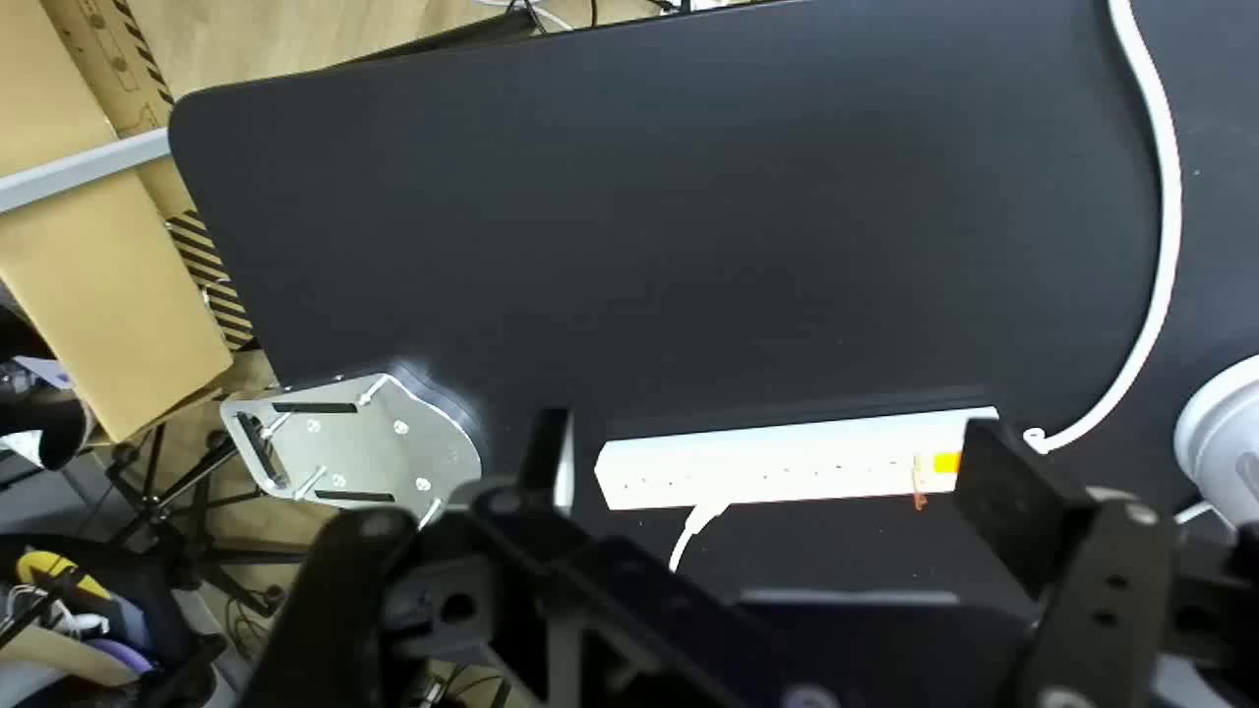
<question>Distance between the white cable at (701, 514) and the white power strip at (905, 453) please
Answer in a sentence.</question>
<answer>The segment joining the white cable at (701, 514) and the white power strip at (905, 453) has a length of 16.9 centimetres.</answer>
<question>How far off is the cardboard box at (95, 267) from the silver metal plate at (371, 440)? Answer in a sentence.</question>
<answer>The real-world distance between the silver metal plate at (371, 440) and the cardboard box at (95, 267) is approximately 107.8 centimetres.</answer>
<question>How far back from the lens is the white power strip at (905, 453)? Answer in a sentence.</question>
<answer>Along the camera's viewing axis, the white power strip at (905, 453) is 54.8 centimetres out.</answer>
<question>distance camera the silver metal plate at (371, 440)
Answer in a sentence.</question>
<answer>From the look of it, the silver metal plate at (371, 440) is 71.3 centimetres from the camera.</answer>
